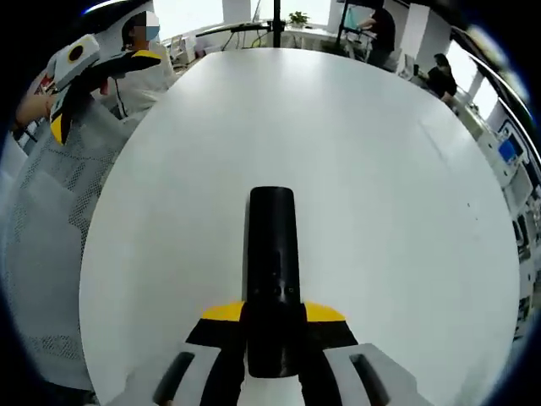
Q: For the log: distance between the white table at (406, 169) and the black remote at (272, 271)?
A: 22 cm.
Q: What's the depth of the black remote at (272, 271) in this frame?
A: 12 cm.
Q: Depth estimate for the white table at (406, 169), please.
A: 19 cm.
